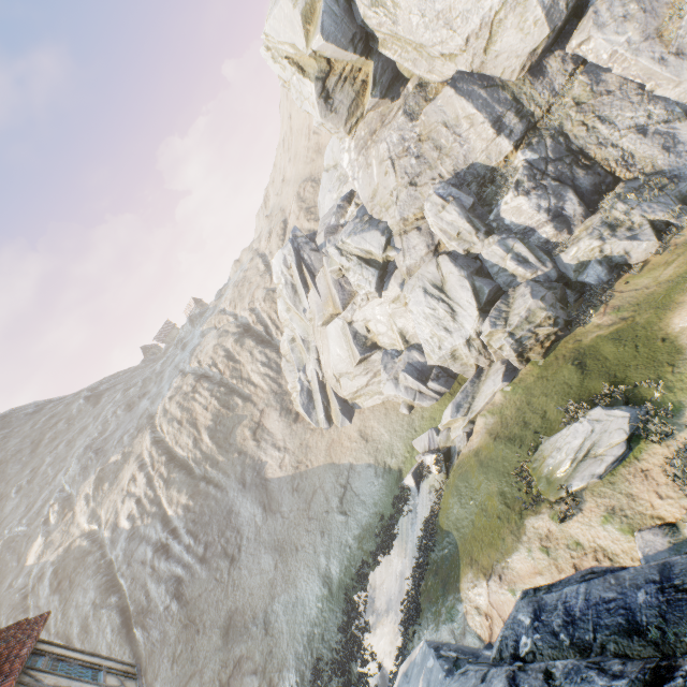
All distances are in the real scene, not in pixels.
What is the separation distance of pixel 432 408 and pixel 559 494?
9933 millimetres

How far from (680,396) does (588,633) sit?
319 inches

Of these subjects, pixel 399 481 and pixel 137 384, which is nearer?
pixel 399 481

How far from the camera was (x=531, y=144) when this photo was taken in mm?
16750

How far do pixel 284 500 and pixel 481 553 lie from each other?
56.7ft

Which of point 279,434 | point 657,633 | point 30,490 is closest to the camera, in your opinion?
point 657,633

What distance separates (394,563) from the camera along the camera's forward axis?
17328 millimetres

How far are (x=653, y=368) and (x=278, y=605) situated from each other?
23.6 metres

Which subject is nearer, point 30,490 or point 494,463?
point 494,463

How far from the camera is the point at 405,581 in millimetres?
16234

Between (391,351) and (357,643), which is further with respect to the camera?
(391,351)

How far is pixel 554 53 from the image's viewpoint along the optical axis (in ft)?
53.0

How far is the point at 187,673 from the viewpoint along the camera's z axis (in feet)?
71.9

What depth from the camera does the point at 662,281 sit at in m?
12.3

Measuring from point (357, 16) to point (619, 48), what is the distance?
13024 millimetres

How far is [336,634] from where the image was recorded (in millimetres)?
17594

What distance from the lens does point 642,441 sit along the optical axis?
9945 millimetres

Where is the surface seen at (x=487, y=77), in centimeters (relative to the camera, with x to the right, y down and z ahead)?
(739, -1361, 1759)

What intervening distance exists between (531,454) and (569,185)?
12455 mm

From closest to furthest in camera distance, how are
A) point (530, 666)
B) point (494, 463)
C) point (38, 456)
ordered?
point (530, 666) → point (494, 463) → point (38, 456)

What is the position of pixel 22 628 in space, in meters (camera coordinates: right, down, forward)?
(-8.61, 7.64, 9.20)

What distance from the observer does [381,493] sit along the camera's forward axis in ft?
67.5

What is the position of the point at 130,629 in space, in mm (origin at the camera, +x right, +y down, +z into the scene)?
(-16477, 22122, 26562)
